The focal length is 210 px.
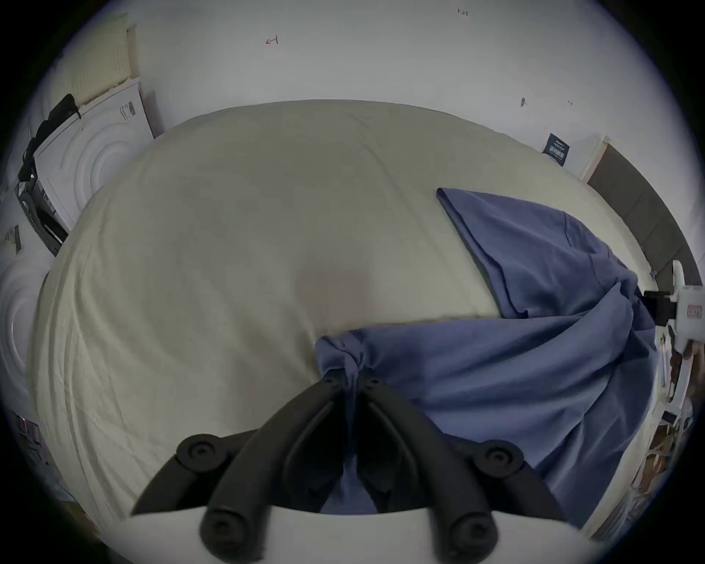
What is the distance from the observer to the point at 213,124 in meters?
0.340

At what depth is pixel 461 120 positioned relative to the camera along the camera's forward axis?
0.485m

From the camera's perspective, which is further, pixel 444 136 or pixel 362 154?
pixel 444 136

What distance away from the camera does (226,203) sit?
161mm

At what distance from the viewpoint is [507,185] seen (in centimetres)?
23.2

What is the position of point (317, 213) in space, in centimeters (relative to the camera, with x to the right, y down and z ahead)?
(-2.8, -5.6, 15.8)

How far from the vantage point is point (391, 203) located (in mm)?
172

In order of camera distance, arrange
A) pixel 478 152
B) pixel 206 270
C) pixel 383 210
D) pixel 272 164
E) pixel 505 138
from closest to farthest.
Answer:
pixel 206 270, pixel 383 210, pixel 272 164, pixel 478 152, pixel 505 138

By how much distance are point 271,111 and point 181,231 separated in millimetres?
425

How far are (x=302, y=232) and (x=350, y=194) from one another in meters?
0.060

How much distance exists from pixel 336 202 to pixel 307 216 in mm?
29

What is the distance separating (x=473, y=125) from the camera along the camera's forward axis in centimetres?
47.4

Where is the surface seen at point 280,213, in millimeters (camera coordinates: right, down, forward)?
(-59, -56, 156)

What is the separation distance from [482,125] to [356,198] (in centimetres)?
87.7

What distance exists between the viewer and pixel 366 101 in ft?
1.536

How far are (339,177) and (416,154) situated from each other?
0.425 ft

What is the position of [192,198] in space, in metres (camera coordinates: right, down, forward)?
(-0.171, -0.090, 0.167)

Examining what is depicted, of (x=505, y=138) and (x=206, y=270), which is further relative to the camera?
(x=505, y=138)

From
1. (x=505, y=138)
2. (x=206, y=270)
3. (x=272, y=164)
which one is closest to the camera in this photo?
(x=206, y=270)

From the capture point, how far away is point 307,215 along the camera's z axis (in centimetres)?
15.6

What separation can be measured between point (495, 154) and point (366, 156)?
0.324m

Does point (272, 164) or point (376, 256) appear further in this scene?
point (272, 164)

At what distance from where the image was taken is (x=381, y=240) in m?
0.149
